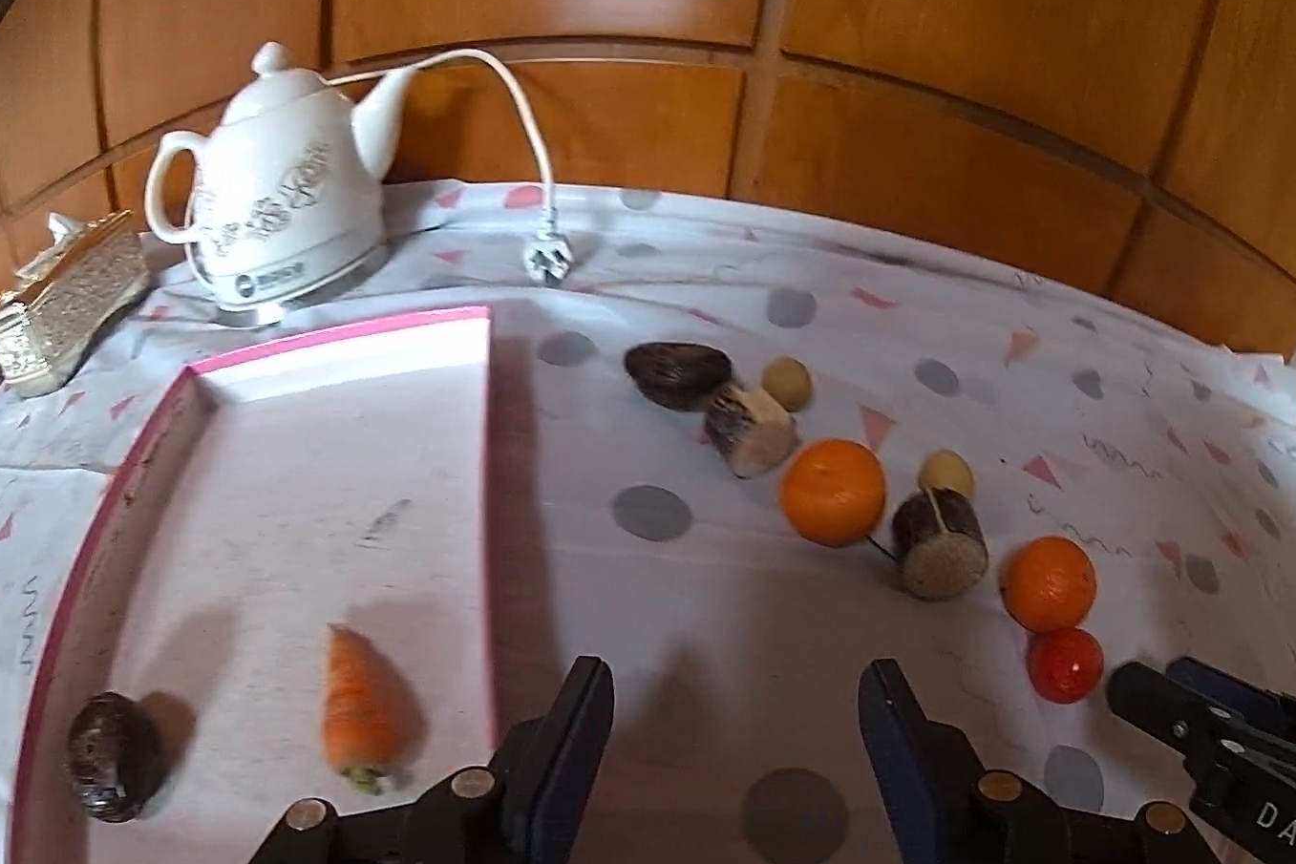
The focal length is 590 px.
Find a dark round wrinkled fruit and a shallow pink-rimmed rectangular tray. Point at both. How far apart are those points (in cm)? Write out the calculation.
Dark round wrinkled fruit: at (677, 376), depth ≈ 24.8 cm
Shallow pink-rimmed rectangular tray: at (300, 484), depth ≈ 19.8 cm
Difference in the image plane ≈ 16.5 cm
Depth difference = 24.8 - 19.8 = 5.0 cm
Straight-line distance = √(difference in the image plane² + depth difference²) = √(16.5² + 5.0²) = 17.2 cm
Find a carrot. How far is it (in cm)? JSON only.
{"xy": [358, 717], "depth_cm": 12.4}
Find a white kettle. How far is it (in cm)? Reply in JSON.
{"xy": [285, 213], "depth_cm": 25.1}
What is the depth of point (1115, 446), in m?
0.333
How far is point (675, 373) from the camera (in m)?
0.248
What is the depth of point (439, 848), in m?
0.059
